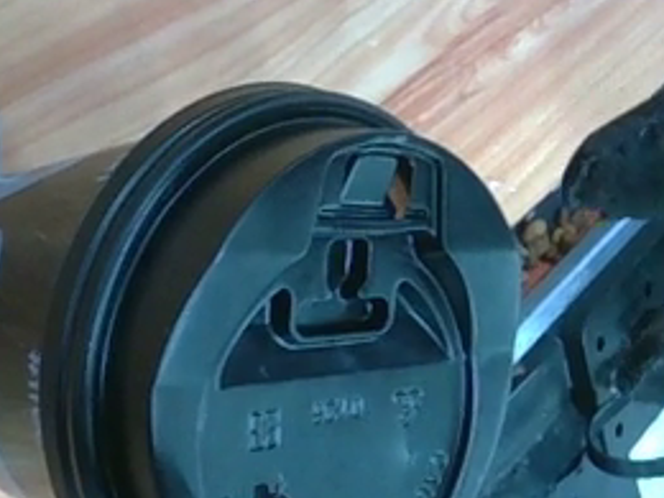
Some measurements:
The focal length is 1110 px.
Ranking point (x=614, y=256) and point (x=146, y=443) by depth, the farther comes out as point (x=614, y=256).
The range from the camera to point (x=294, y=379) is 6.5 inches.
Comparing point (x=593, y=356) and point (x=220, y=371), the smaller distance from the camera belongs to point (x=220, y=371).
